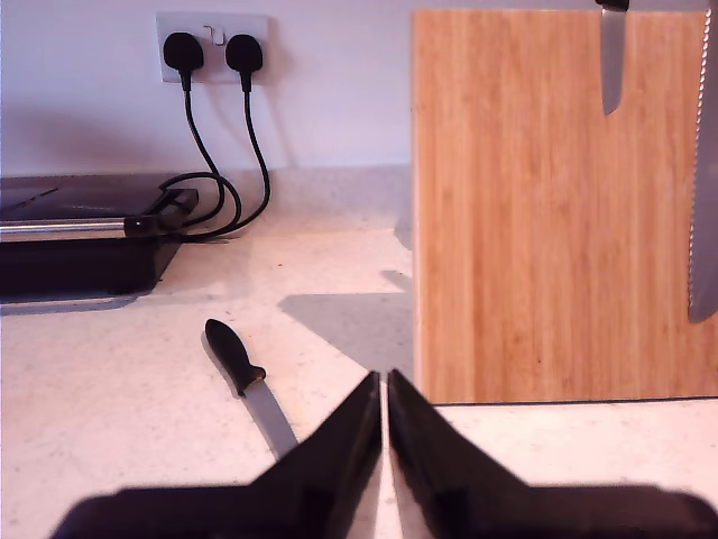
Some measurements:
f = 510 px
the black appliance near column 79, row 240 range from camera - 48.2cm
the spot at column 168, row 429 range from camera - 33.9cm
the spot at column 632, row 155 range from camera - 36.4cm
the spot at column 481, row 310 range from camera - 36.1cm
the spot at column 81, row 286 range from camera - 54.3cm
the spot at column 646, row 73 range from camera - 36.2cm
